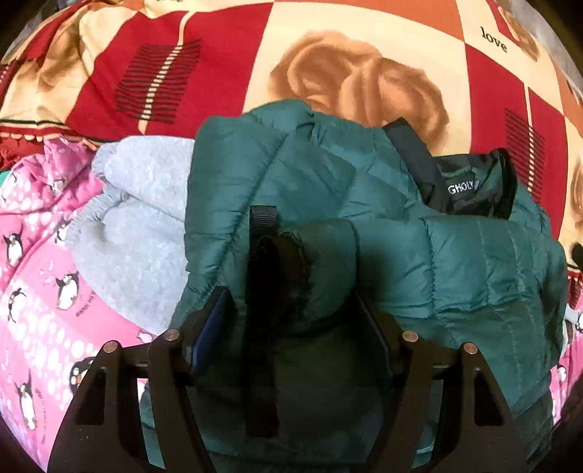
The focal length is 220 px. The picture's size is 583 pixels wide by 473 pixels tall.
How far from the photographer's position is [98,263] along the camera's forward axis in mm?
141

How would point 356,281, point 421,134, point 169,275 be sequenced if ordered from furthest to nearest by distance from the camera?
point 421,134, point 169,275, point 356,281

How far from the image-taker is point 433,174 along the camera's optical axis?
0.543 feet

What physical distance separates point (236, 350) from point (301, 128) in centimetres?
15.2

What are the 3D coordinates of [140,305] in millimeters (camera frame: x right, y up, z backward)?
(-111, -50, -136)

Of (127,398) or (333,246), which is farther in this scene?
(333,246)

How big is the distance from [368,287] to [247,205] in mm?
78

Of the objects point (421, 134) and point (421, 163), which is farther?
point (421, 134)

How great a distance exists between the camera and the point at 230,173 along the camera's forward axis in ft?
0.41

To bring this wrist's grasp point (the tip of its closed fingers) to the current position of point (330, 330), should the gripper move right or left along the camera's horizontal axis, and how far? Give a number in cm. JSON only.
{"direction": "right", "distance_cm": 2.0}

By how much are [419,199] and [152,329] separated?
9.13 inches

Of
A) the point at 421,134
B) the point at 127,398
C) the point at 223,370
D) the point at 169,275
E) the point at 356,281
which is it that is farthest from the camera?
the point at 421,134

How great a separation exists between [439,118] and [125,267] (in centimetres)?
34.5

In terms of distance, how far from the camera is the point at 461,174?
17.0 cm

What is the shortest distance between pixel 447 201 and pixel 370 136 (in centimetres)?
9.1

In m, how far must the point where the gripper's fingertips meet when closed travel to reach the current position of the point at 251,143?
0.10

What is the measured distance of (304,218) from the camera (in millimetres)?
126

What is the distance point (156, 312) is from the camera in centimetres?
13.9

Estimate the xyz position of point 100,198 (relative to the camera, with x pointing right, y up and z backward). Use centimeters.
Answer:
(-23.3, 5.0, -20.2)

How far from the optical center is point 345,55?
18.7 centimetres

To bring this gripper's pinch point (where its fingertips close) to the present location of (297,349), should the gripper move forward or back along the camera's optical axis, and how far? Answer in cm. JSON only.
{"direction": "back", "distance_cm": 3.8}

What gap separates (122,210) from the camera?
186 millimetres

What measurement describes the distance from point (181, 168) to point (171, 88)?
5.53 inches

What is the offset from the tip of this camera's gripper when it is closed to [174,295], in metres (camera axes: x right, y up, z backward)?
(-0.086, -0.008, -0.020)

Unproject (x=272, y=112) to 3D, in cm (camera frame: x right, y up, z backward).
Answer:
(-1.3, 9.9, -15.7)

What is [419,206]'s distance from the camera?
0.488 feet
